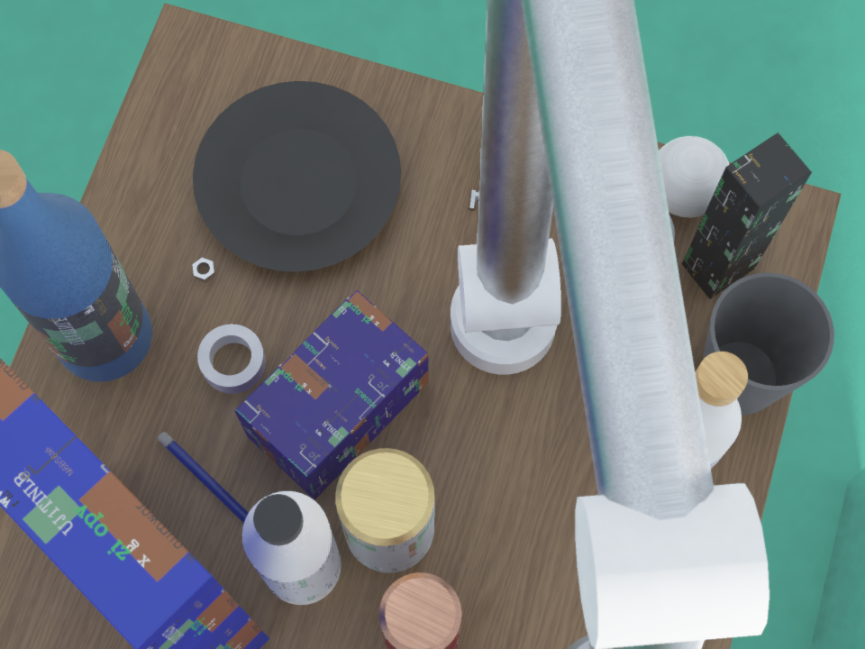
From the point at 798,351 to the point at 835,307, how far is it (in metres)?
0.966

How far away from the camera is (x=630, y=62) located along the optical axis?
0.603 m

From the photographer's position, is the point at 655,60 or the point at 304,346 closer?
the point at 304,346

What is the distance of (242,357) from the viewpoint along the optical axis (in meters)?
1.124

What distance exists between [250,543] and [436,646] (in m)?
0.137

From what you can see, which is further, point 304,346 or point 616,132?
point 304,346

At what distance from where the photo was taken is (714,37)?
212.4 cm

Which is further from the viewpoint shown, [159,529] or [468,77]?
[468,77]

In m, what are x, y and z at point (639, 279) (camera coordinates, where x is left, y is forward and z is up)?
(-0.084, 0.589, 0.018)

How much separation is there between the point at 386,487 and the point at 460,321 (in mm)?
178

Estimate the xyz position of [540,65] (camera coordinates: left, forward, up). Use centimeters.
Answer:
(-4.5, 61.1, 10.9)

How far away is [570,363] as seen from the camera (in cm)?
112.2

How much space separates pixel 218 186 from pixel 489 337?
253 millimetres

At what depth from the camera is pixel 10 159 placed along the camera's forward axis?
84.7cm

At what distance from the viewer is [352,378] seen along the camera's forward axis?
1.039 m

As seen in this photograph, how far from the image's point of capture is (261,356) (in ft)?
3.622

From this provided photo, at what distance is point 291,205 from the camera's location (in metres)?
1.160
